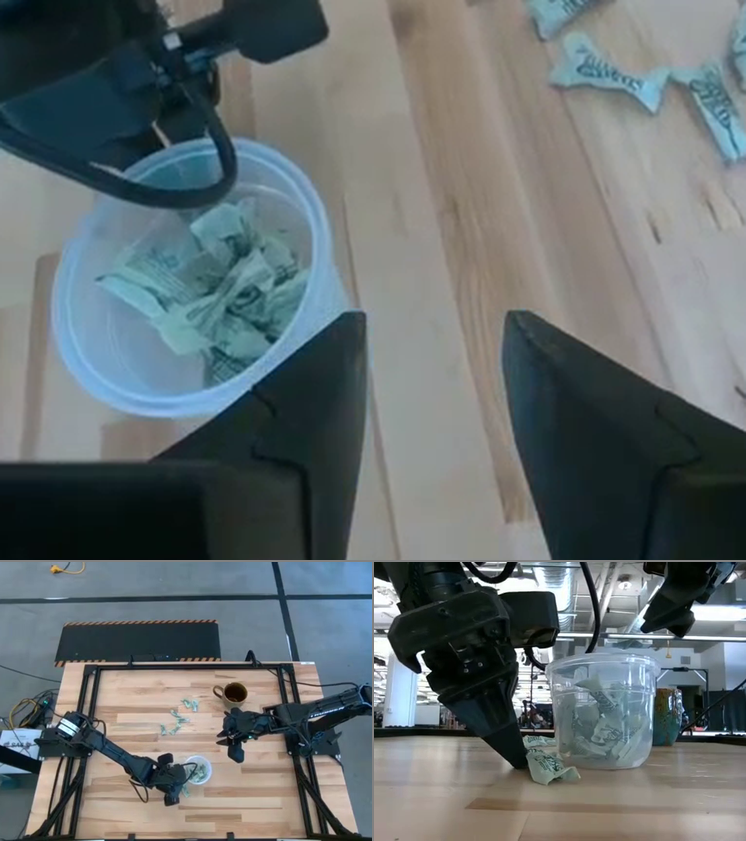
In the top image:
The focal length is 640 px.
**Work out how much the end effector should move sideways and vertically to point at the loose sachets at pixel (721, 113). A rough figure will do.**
Right: 15 centimeters / up: 0 centimeters.

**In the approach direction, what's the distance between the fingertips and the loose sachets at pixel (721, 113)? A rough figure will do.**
About 19 centimeters.

